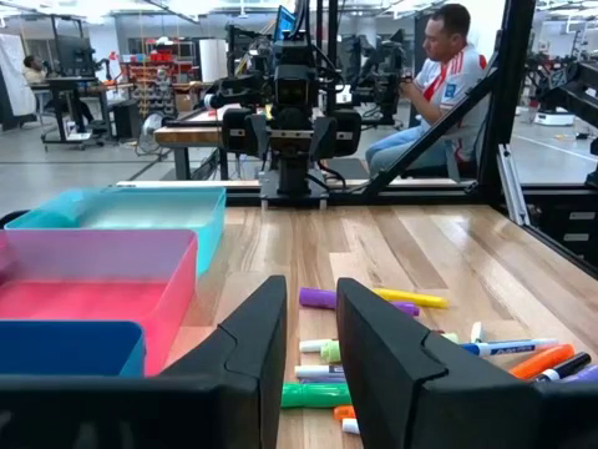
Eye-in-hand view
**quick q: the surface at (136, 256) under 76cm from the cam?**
yes

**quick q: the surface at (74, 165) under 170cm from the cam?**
no

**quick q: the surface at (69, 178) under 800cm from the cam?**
yes

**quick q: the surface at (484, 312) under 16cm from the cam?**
no

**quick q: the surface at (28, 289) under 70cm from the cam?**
yes

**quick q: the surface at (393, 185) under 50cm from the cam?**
no

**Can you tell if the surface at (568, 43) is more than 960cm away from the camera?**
no

